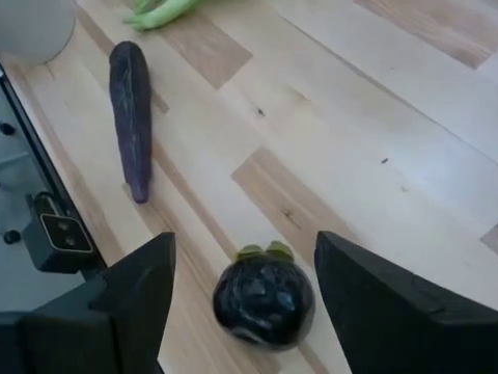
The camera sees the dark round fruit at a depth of 0.201 meters.
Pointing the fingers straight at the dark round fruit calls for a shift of 0.017 meters to the right and 0.078 meters down.
